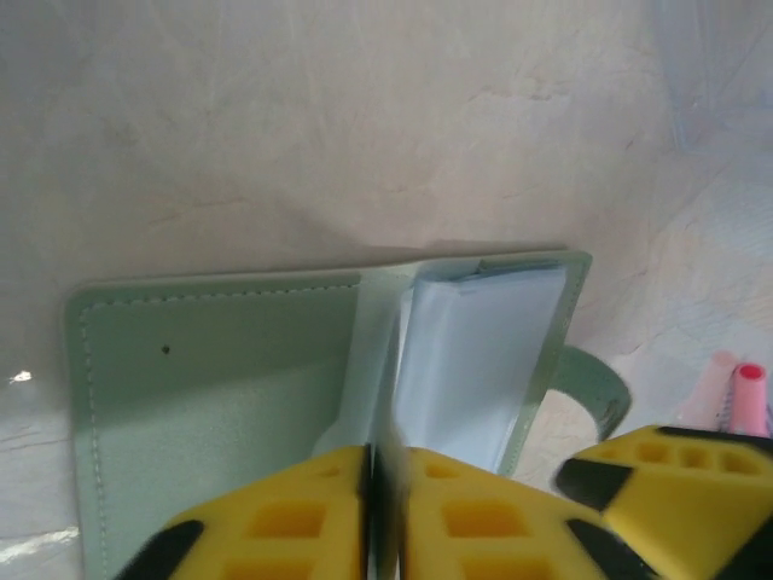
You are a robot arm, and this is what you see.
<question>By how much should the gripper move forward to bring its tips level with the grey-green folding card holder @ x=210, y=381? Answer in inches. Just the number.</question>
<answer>0.6</answer>
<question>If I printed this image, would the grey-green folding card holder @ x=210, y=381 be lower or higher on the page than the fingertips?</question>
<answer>higher</answer>
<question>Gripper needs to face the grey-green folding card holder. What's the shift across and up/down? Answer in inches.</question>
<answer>1.4 to the left; 0.4 up</answer>
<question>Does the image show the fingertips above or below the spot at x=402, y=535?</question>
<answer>above</answer>
